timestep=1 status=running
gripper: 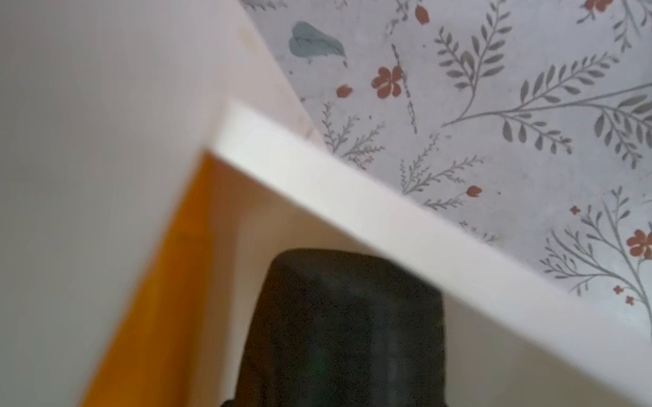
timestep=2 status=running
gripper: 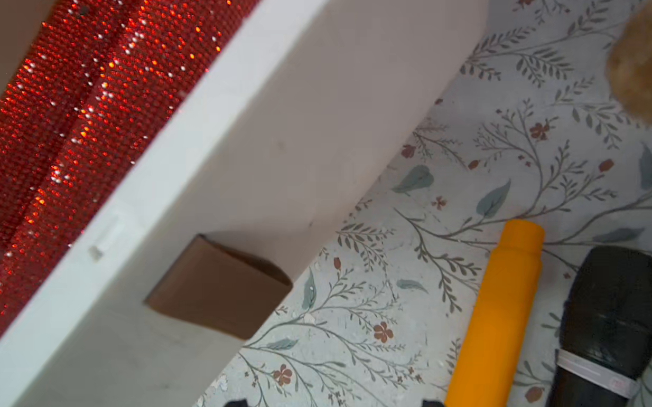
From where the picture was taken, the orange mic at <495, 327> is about 214 millimeters away.
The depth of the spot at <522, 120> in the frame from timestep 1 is 178 millimeters.
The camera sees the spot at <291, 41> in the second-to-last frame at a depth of 200 millimeters.
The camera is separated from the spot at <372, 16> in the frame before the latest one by 194 millimeters.
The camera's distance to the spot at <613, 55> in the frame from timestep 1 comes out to 174 millimeters.
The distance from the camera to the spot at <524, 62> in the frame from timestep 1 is 180 millimeters.
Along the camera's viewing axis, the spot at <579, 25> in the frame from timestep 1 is 177 millimeters out.
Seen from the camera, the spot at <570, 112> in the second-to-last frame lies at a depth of 174 millimeters.
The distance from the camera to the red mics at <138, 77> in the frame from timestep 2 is 131 millimeters.
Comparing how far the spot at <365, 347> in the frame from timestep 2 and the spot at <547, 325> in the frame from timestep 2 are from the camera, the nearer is the spot at <547, 325> in the frame from timestep 2.
